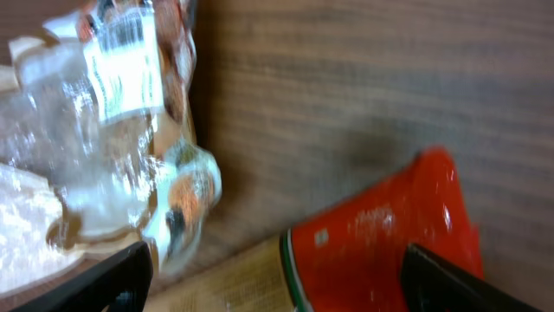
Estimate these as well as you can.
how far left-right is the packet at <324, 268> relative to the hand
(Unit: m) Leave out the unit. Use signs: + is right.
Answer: 0.018
